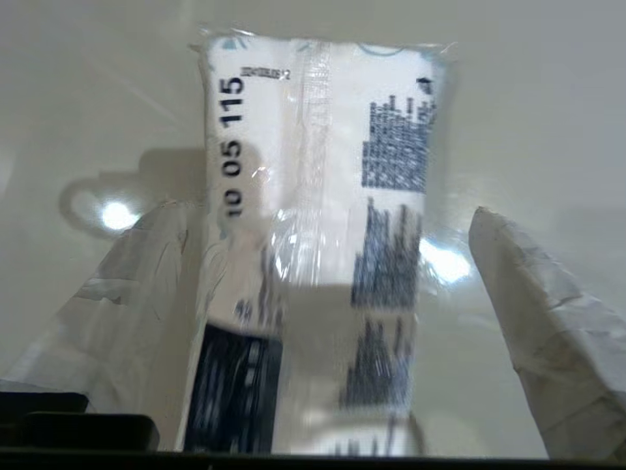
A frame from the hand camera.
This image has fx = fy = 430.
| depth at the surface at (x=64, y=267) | 0.259m |
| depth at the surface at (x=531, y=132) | 0.262m |
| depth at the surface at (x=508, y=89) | 0.262m |
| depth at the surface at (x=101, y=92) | 0.263m |
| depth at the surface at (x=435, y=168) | 0.259m |
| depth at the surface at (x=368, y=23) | 0.263m |
